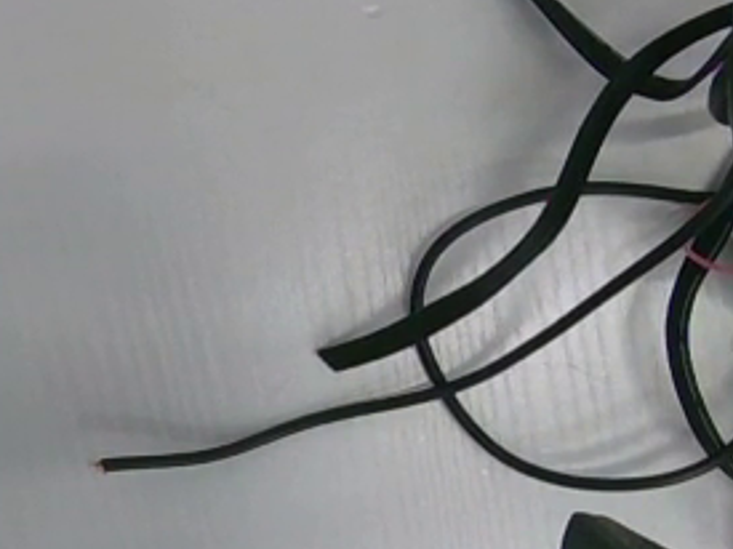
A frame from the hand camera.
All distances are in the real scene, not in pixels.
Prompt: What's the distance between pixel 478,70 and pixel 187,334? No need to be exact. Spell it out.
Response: Ninety-three millimetres

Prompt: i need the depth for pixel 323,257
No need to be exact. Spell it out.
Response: Two hundred fifty-four millimetres

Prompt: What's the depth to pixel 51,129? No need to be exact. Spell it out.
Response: Two hundred forty-seven millimetres

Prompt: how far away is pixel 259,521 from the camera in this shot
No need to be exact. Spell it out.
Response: Two hundred fifty millimetres

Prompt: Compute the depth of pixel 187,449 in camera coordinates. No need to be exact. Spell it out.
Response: Two hundred forty-nine millimetres

